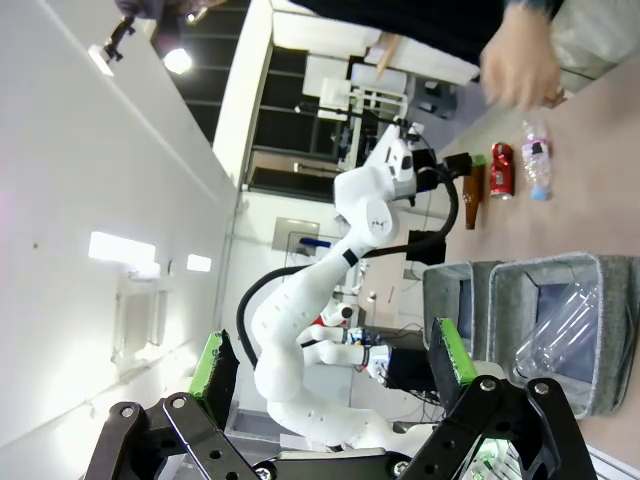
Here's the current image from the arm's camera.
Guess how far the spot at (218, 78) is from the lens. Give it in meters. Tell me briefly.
I'd say 4.96 metres.
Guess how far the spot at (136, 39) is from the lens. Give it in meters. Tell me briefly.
I'd say 2.01 metres.
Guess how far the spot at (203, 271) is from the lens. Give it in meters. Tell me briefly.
I'd say 4.35 metres.
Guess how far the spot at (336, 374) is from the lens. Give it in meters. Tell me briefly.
I'd say 5.46 metres.
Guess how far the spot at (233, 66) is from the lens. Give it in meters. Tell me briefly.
I'd say 4.99 metres.
